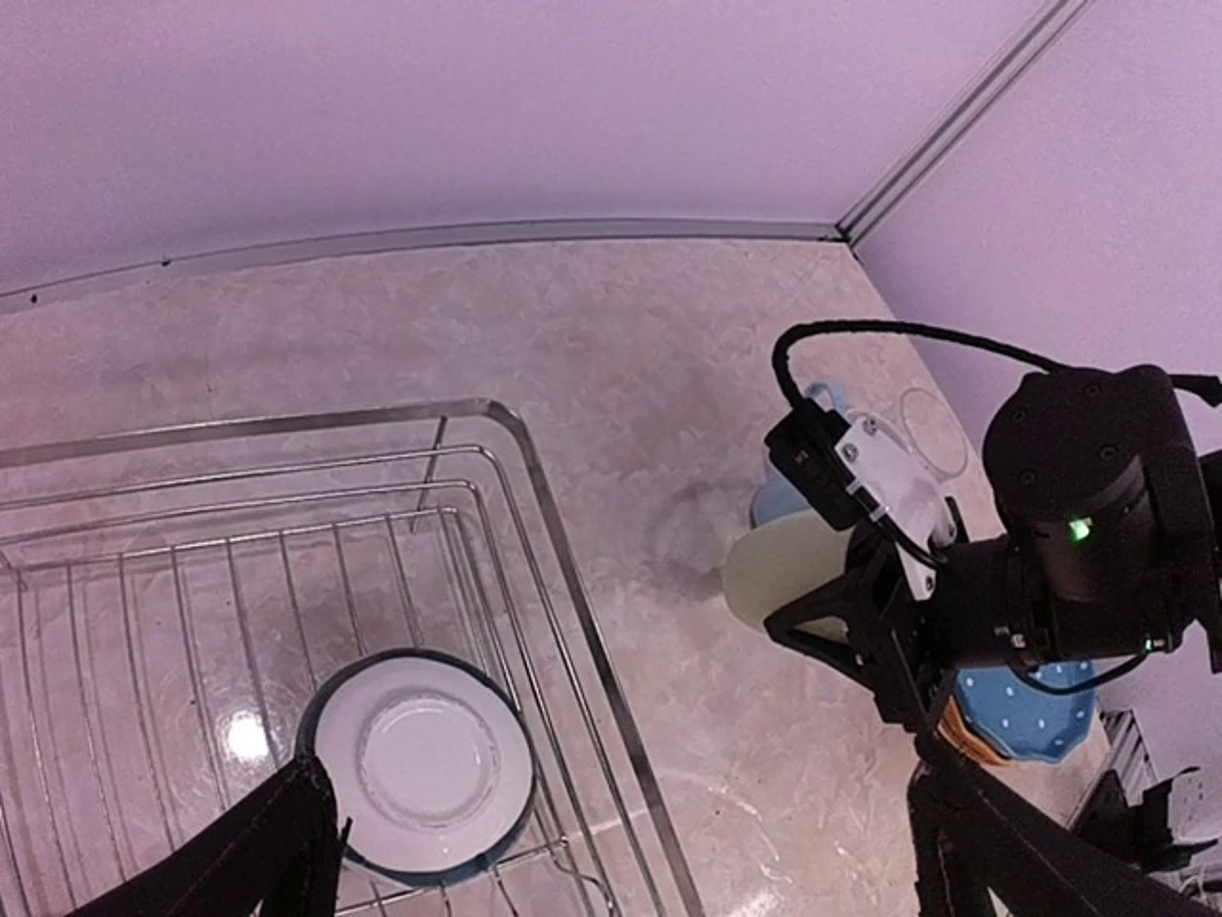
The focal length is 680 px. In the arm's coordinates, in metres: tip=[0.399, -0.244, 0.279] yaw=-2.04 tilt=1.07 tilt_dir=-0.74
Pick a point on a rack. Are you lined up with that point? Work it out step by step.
Rack: pixel (193, 572)
Where the gripper would land if it went straight down: (424, 812)
Offset right in the picture ≈ -0.124 m
Offset up in the picture ≈ 0.110 m
Picture right, in the arm's axes = (cos(yaw), sin(yaw)) = (cos(-2.04), sin(-2.04)) = (-0.452, -0.892)
Picture up, in the arm's axes = (-sin(yaw), cos(yaw)) = (0.892, -0.452)
Move = offset right × picture right + offset up × picture up = -0.124 × (-0.452, -0.892) + 0.110 × (0.892, -0.452) = (0.154, 0.061) m
New position = tip + move = (0.399, -0.244) + (0.154, 0.061) = (0.553, -0.183) m
Distance to move = √(0.154² + 0.061²) = 0.166 m
Lined up (within 0.02 m)? 0.166 ≥ 0.02, so no
